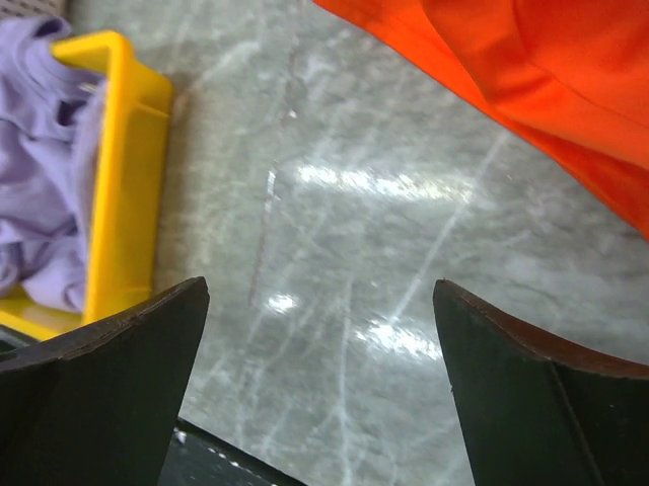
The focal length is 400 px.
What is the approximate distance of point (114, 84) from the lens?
0.291m

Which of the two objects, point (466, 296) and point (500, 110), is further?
point (500, 110)

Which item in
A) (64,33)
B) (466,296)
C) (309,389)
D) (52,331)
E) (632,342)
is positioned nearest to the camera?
(466,296)

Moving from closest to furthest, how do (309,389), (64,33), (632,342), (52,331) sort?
(632,342) < (309,389) < (52,331) < (64,33)

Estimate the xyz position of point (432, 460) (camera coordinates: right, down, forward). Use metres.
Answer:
(0.059, 0.130, 0.234)

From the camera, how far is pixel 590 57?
7.29 inches

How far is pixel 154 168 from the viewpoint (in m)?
0.338

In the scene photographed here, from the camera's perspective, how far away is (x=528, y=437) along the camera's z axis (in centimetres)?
7.8

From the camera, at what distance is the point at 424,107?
24.6cm

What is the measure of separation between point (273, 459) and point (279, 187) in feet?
0.648

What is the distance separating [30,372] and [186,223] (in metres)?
0.284

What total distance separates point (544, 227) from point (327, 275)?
0.444 feet

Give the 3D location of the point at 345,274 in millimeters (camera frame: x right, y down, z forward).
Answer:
(9, 22, 266)

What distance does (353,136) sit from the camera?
0.878 ft

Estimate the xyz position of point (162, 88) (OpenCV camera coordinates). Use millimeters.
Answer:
(-144, -130, 336)

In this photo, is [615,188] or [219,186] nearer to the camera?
[615,188]

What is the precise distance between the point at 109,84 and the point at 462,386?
0.312 m

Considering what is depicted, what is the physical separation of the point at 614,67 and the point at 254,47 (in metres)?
0.242

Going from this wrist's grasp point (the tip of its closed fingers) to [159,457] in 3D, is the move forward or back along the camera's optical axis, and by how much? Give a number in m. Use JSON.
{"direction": "back", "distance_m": 0.037}

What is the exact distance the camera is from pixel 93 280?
29.2 cm

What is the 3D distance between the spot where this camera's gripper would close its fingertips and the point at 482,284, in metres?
0.119

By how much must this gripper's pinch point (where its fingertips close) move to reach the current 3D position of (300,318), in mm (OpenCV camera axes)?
(-17, 36, 131)

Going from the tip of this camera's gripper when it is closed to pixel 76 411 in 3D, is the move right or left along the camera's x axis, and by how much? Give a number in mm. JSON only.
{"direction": "left", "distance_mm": 44}

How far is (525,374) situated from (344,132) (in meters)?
0.219

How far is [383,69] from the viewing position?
0.259 m

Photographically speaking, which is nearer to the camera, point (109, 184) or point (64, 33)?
point (109, 184)

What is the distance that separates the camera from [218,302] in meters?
0.316
